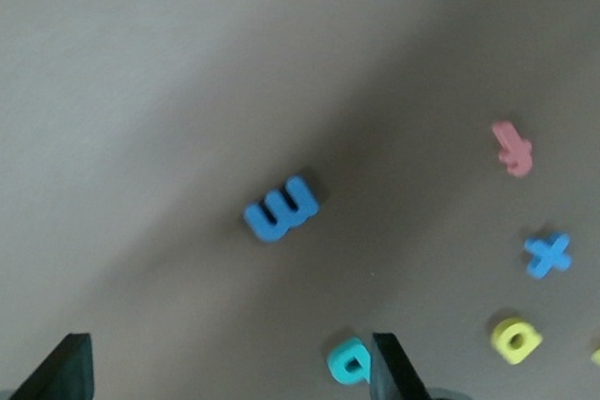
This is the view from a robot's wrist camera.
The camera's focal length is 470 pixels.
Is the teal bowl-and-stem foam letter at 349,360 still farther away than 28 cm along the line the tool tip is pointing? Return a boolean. false
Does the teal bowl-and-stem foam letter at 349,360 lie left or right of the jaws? right
